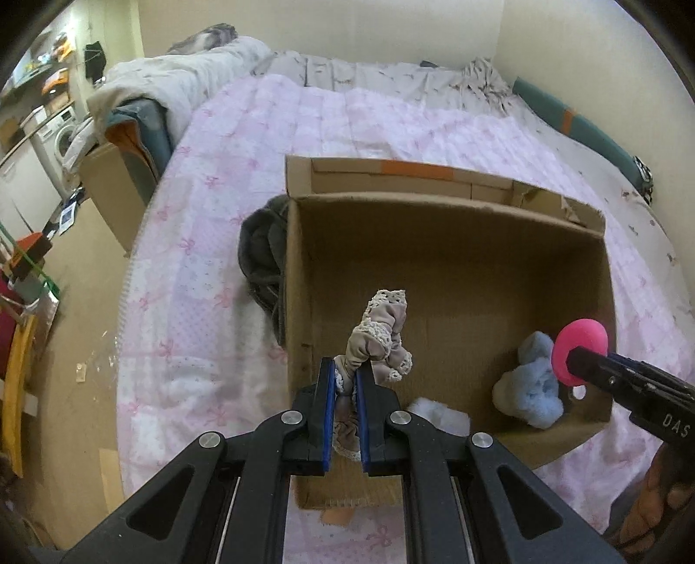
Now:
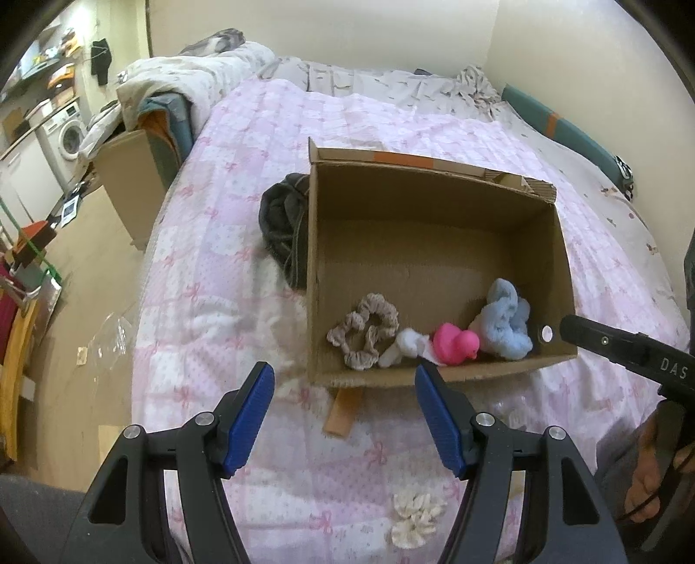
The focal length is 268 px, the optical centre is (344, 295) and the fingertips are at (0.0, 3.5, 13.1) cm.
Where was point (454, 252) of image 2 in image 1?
[480, 296]
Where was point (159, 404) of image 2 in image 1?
[144, 475]
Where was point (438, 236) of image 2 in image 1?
[462, 277]
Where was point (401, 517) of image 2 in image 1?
out of view
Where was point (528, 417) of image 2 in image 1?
[547, 483]
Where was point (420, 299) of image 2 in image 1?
[439, 358]
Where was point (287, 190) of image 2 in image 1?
[271, 218]
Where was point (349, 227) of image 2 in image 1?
[351, 270]
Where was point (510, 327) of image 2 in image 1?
[542, 392]
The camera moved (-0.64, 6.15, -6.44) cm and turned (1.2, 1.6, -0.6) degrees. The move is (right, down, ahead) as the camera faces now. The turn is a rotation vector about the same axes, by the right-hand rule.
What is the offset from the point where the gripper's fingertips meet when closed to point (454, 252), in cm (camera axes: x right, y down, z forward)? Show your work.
In image 1: (480, 296)
Lens distortion: too large to triangulate
Depth by eye ≈ 31.5 cm
Right of the camera ≈ 13.8 cm
Down from the camera ≈ -5.4 cm
From the fingertips = (right, down, depth) - fingertips = (13.8, -5.4, 31.5) - (0.0, 3.5, 13.1) = (13.8, -8.9, 18.4) cm
Would the fingertips close on that exact spot? no
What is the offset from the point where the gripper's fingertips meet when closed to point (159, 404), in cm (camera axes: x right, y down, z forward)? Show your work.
In image 1: (144, 475)
Lens distortion: too large to triangulate
Depth by eye ≈ 21.4 cm
Right of the camera ≈ -19.4 cm
Down from the camera ≈ 11.4 cm
From the fingertips = (right, down, depth) - fingertips = (-19.4, 11.4, 21.4) - (0.0, 3.5, 13.1) = (-19.4, 7.9, 8.3) cm
Would the fingertips close on that exact spot? no
